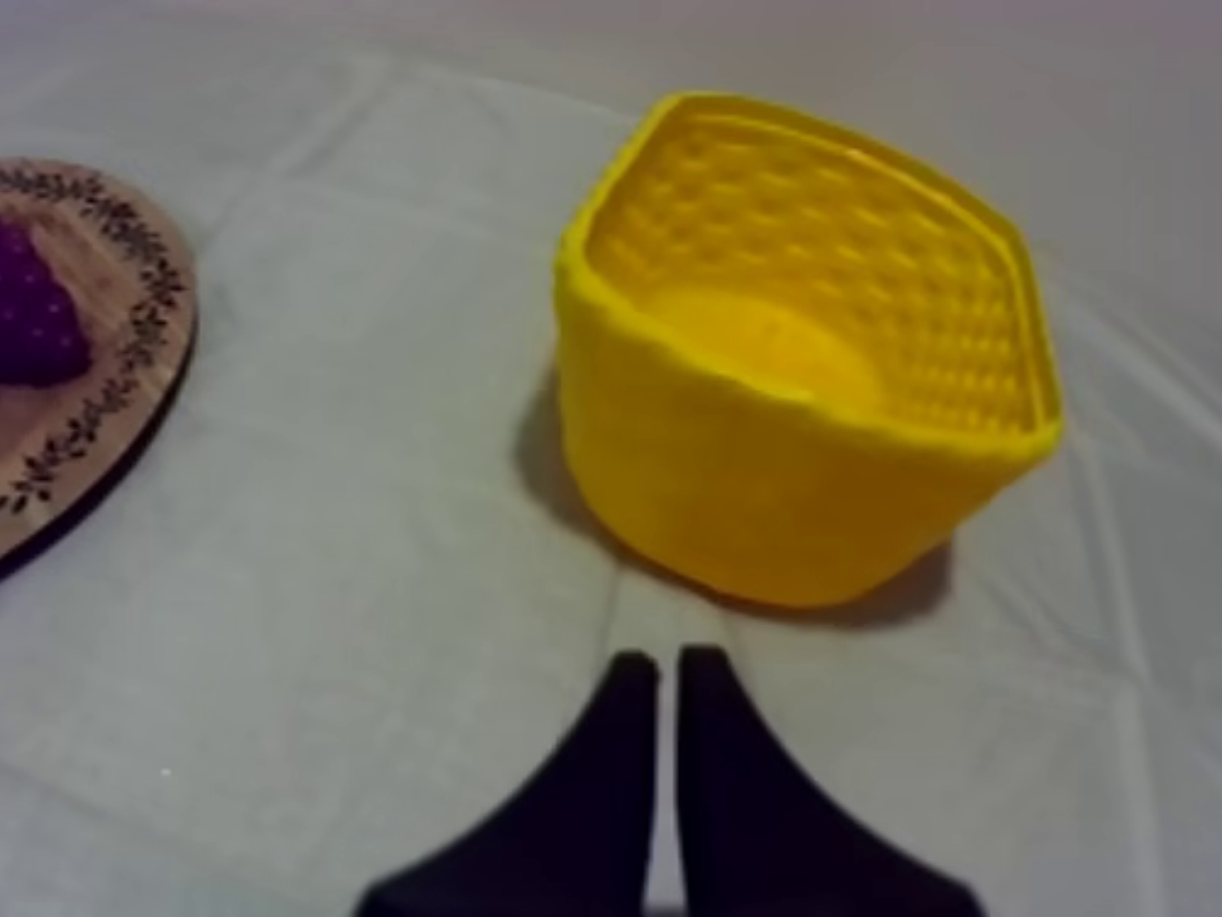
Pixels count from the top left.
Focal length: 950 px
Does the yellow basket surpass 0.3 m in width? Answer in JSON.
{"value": false}
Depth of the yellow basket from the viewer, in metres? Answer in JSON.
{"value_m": 0.475}
